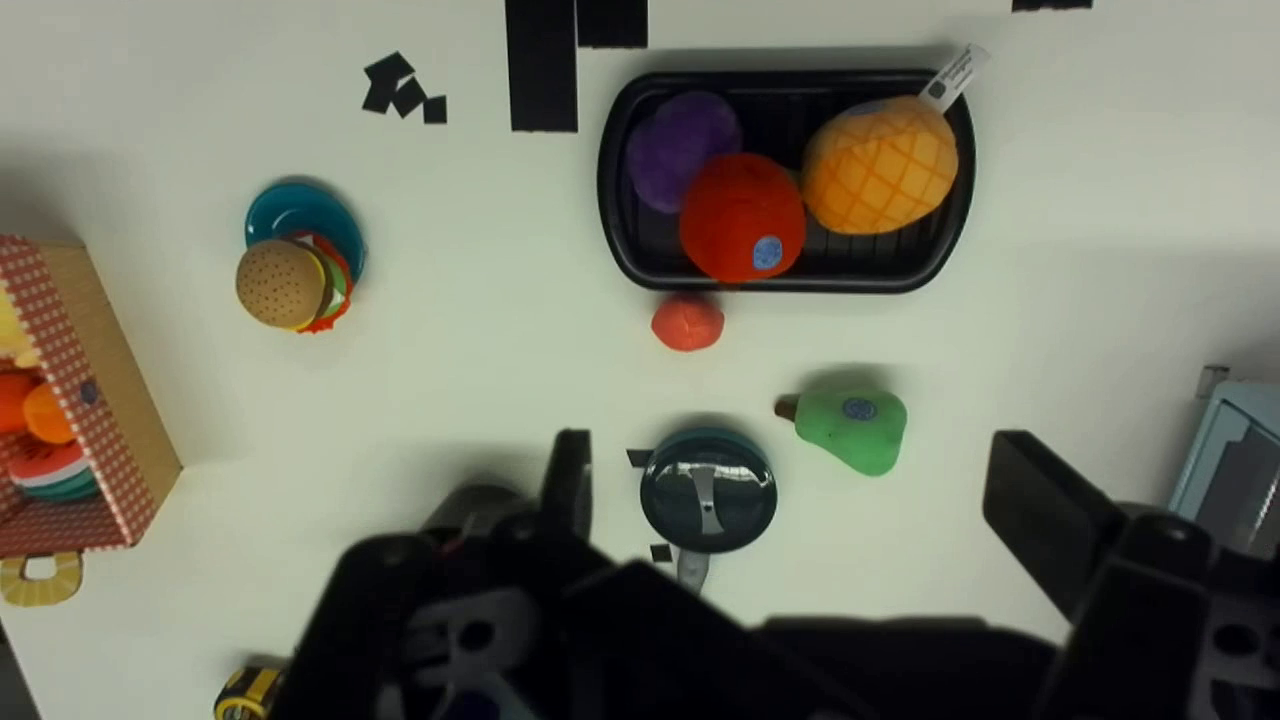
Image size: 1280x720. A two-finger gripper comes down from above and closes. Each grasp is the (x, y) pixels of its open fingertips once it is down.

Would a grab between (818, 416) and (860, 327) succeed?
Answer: No

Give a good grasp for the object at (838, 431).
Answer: [[823, 456], [868, 372]]

